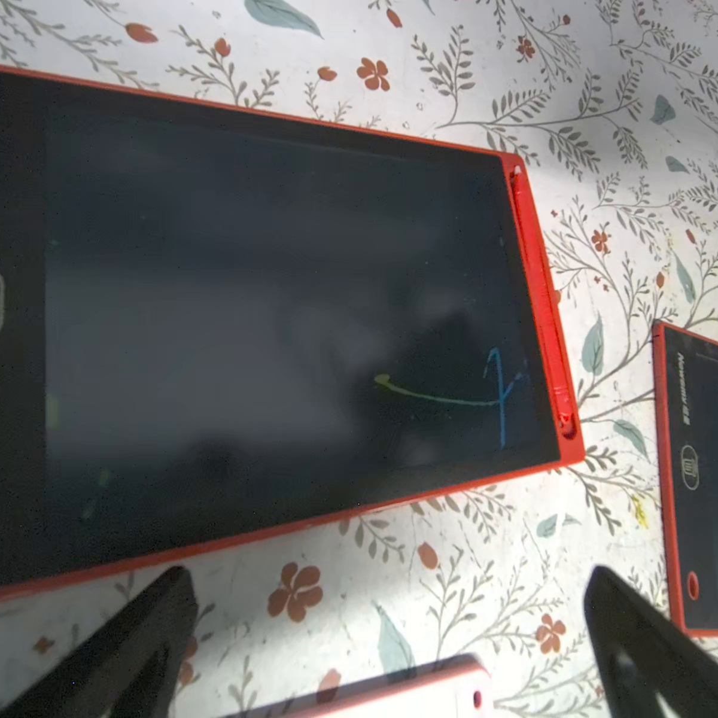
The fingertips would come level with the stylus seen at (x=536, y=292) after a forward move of 0.12 m.
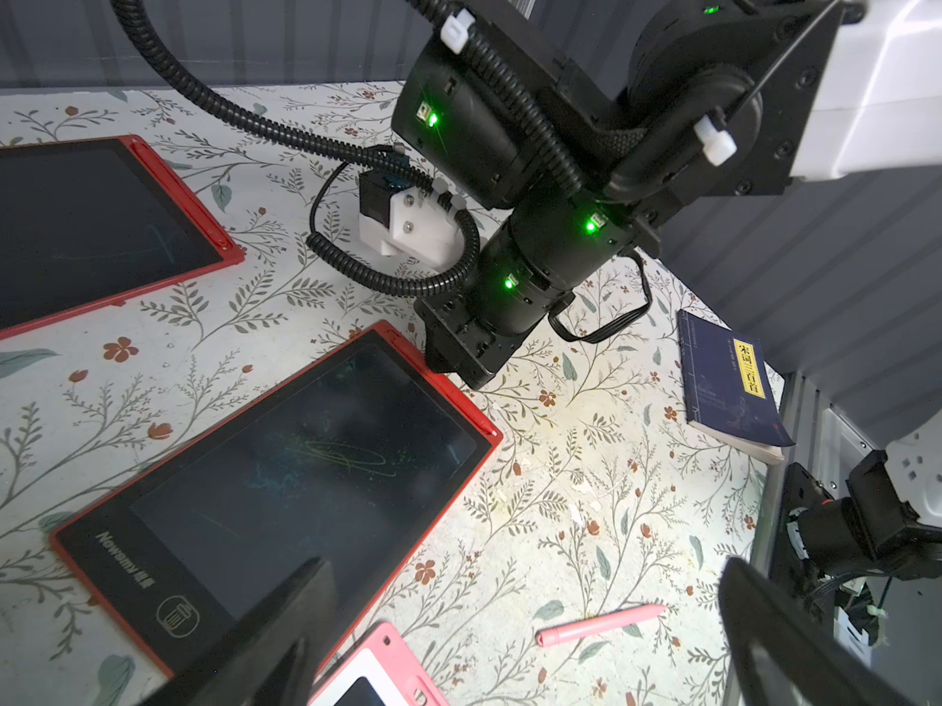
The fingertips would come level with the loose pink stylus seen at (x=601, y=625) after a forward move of 0.11 m.
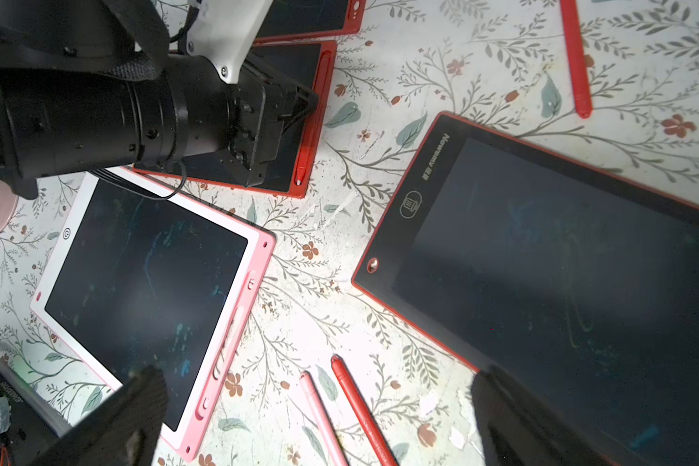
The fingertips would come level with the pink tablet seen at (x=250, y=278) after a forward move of 0.16 m.
